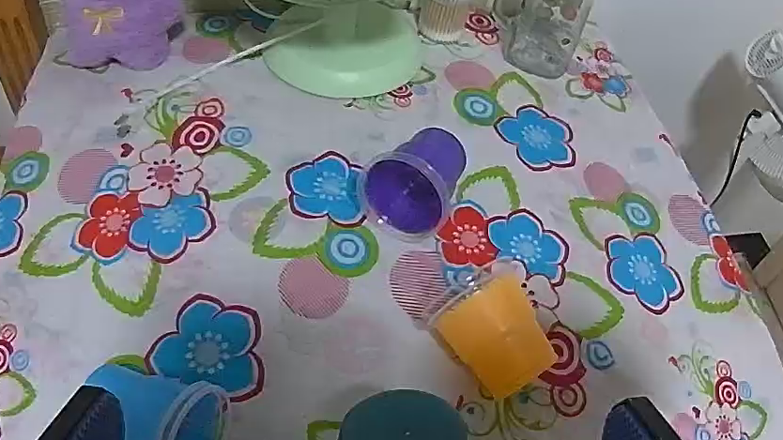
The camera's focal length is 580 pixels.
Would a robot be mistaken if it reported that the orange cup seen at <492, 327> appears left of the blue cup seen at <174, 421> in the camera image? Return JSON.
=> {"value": "yes"}
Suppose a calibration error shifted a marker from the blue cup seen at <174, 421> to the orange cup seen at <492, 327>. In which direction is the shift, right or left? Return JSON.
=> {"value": "right"}
